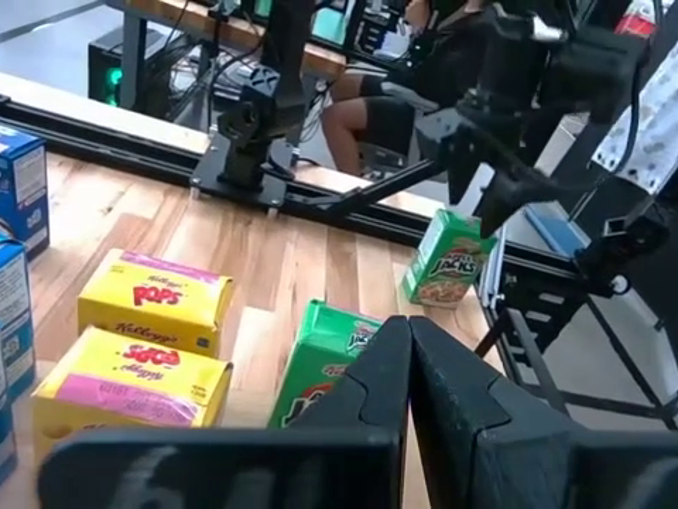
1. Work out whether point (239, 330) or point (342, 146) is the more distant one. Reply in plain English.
Comparing point (342, 146) and point (239, 330), the more distant object is point (342, 146).
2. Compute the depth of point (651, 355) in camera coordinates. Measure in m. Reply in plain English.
Along the camera's viewing axis, point (651, 355) is 2.31 m out.
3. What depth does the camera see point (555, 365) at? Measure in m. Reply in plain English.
The distance between the lens and point (555, 365) is 2.04 m.
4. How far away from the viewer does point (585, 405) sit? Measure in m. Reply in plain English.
Point (585, 405) has a depth from the camera of 1.88 m.
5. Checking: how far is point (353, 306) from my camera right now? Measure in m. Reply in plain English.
The distance from the camera to point (353, 306) is 0.55 m.
